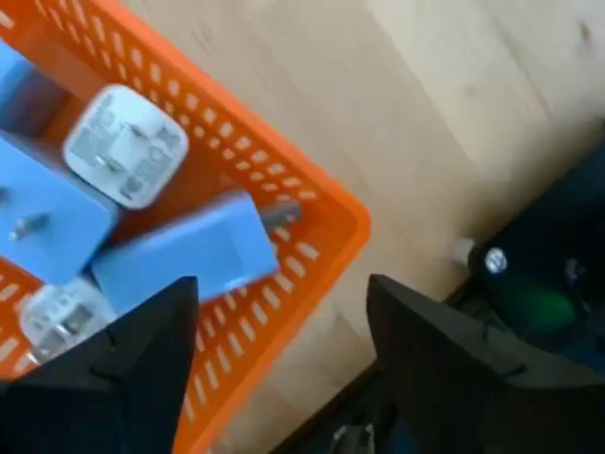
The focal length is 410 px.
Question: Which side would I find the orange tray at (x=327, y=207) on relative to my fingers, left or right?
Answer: right

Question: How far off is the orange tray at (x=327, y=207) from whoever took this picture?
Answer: about 132 millimetres

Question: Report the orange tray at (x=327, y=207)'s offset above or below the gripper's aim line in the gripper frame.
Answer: up 14 millimetres

